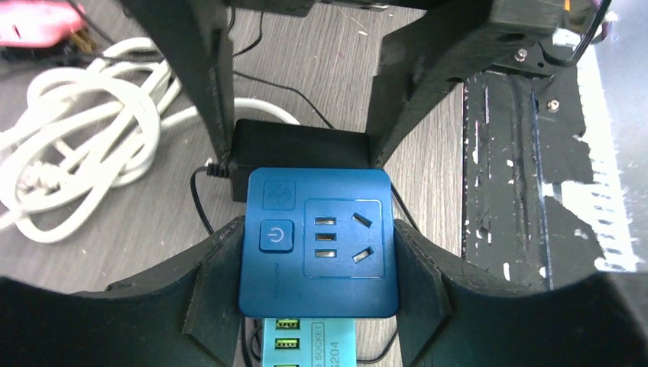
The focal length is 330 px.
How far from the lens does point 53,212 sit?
0.220m

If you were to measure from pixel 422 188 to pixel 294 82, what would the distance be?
0.136 metres

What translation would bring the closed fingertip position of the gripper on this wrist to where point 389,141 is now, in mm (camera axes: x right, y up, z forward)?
(33, 39, 6)

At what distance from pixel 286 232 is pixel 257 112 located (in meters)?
0.164

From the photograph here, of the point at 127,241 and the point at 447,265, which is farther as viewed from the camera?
the point at 127,241

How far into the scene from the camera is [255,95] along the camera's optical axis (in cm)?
27.0

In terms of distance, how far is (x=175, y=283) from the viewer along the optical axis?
0.074m

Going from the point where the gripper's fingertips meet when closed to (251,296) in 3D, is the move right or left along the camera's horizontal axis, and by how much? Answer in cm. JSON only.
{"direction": "left", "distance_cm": 2.3}

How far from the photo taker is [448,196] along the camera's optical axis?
24.9 centimetres

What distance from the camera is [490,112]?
283mm

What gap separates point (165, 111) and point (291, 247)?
193 millimetres

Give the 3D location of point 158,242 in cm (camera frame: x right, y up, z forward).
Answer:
(-11.0, -3.8, 21.9)

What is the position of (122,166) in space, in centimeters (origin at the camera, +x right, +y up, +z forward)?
(-13.3, 1.3, 21.7)

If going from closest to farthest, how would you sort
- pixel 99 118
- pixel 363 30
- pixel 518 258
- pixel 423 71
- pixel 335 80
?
pixel 423 71 < pixel 99 118 < pixel 518 258 < pixel 335 80 < pixel 363 30

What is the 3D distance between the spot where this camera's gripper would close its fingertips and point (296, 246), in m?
0.027

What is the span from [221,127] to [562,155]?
0.271m

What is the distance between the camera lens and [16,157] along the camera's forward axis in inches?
6.57

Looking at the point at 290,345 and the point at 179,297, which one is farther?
the point at 290,345

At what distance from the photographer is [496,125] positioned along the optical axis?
27.8 cm

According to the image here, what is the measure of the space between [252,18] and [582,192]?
0.315 metres

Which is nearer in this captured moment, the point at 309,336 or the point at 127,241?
the point at 309,336

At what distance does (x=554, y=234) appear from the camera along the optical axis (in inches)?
9.49

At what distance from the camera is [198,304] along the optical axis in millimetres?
83

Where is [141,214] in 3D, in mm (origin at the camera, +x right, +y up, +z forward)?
(-125, -20, 225)

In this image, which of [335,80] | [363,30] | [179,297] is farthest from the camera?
[363,30]

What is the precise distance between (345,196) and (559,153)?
234 mm

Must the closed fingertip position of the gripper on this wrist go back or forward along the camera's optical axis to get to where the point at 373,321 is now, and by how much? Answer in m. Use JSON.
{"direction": "forward", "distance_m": 0.062}
